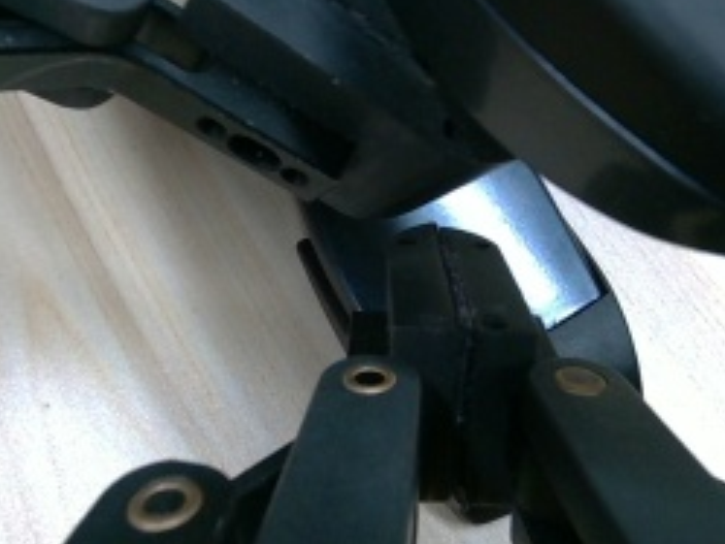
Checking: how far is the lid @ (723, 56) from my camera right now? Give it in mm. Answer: 49 mm
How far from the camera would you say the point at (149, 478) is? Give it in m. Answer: 0.062 m
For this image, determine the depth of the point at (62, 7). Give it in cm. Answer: 6.8 cm
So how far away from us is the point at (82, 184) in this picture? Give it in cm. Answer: 13.8 cm
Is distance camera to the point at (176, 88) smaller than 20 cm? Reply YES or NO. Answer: YES
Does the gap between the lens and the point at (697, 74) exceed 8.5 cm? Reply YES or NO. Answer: NO
